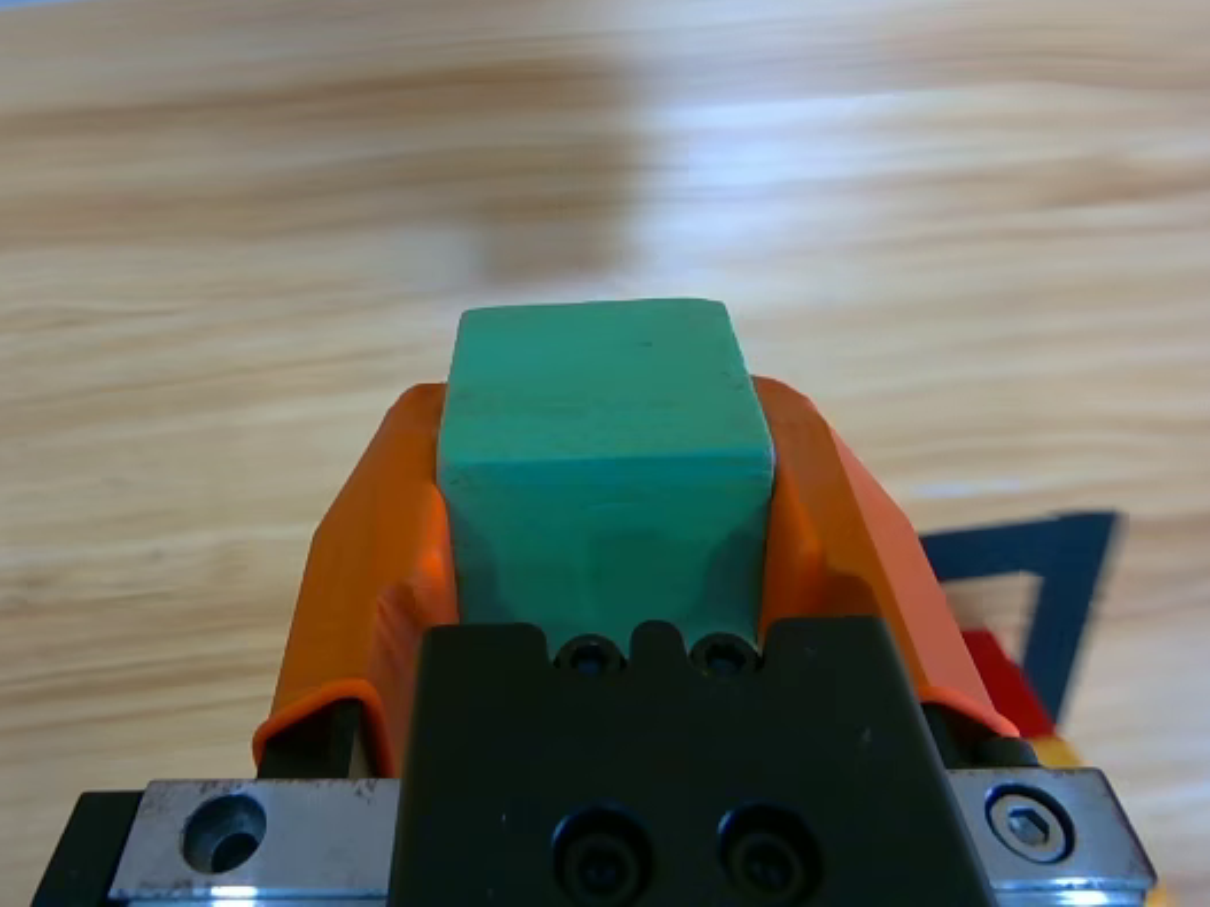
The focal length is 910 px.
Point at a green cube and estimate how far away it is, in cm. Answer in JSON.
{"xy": [600, 462], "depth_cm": 10.9}
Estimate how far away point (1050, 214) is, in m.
0.193
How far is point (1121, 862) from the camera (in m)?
0.068
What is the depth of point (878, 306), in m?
0.202
